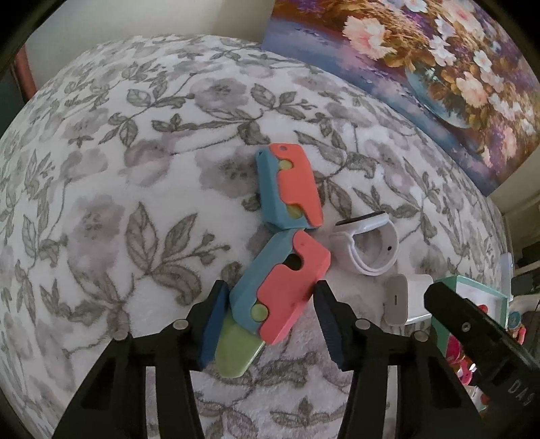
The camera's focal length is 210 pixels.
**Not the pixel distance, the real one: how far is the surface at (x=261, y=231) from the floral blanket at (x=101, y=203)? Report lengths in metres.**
0.130

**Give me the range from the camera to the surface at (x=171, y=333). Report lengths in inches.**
2.6

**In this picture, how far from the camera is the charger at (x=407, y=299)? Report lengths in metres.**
0.125

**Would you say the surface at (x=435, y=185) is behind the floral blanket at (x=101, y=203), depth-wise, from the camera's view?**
Yes

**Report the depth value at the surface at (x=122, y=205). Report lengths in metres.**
0.127

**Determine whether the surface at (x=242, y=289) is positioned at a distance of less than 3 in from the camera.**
No

